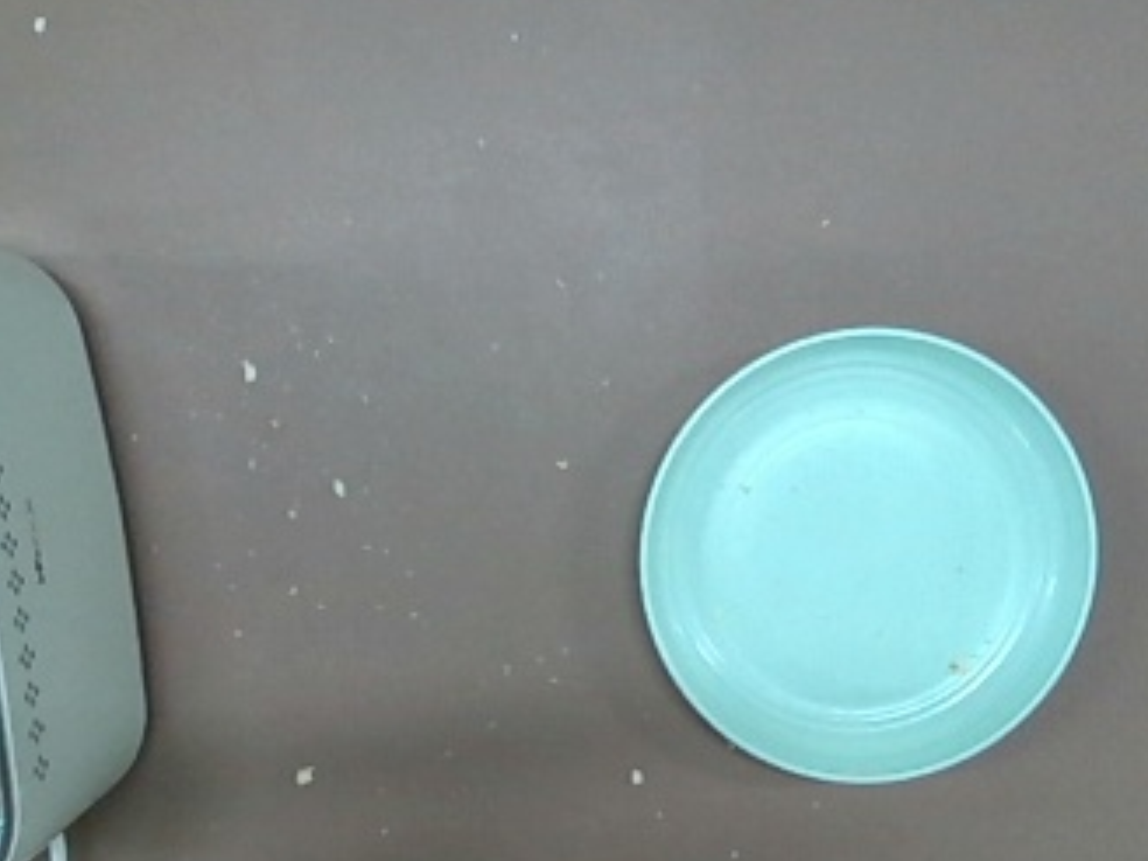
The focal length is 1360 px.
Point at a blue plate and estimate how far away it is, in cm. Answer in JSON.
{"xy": [869, 533], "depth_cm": 59.7}
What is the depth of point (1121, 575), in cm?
60.4
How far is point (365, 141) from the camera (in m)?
0.593
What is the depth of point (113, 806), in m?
0.619
